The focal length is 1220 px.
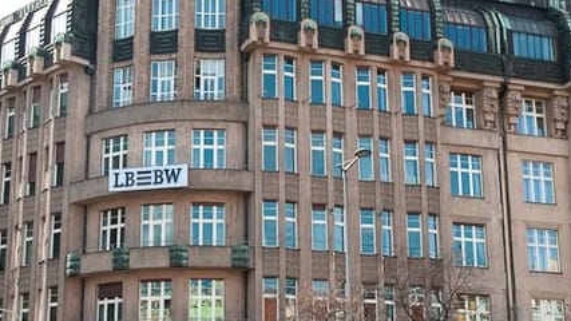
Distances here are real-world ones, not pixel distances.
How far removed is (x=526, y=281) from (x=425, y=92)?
1127 cm

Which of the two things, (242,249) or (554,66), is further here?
(554,66)

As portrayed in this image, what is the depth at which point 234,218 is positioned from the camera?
5964cm

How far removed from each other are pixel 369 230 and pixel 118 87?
14807 mm

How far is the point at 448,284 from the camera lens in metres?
60.3

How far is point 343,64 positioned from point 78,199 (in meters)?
15.2

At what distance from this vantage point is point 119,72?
62950 mm

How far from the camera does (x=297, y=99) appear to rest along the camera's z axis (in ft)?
202

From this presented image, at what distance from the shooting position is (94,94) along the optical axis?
2496 inches

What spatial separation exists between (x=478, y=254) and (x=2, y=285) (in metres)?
25.1

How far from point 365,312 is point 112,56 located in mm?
18430

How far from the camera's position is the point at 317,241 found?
197 ft

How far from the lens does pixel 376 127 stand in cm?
6253

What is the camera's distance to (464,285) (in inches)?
2422

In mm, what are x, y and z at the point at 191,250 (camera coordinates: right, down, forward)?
(-4442, 4268, 58111)

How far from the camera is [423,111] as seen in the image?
2532 inches

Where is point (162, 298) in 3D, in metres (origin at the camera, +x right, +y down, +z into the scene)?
(-5.88, 6.60, 58.68)

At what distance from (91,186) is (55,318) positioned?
6.79m

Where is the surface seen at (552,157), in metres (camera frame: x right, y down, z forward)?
(14.87, -0.20, 68.38)
